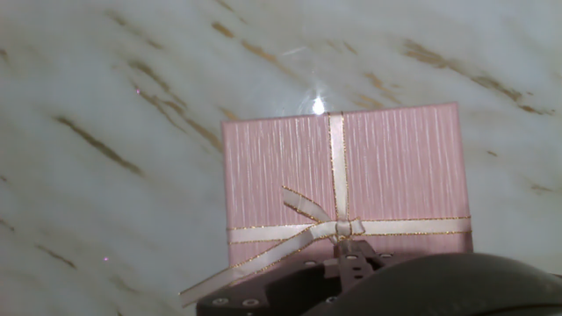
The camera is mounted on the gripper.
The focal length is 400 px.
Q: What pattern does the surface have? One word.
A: Marble
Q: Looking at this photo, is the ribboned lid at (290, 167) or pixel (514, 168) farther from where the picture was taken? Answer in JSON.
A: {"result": "pixel (514, 168)"}
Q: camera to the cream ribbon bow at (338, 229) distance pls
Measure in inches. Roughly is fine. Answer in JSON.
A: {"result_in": 10}
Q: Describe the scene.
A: A pink gift box tied with a cream, gold-edged ribbon and bow sits on a pale marble-patterned surface with brown streaks. A dark gripper reaches in from the bottom edge, over the lower part of the box. A bright reflection shows on the surface just above the box.
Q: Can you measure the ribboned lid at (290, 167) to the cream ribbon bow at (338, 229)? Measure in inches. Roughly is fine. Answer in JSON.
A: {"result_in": 2}
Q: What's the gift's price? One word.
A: Unknown
